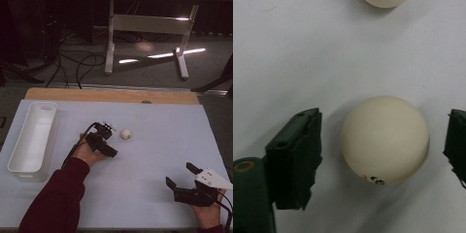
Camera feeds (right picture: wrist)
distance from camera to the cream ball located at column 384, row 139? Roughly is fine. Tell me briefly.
It's about 3 in away.
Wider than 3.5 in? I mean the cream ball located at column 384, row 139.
No.
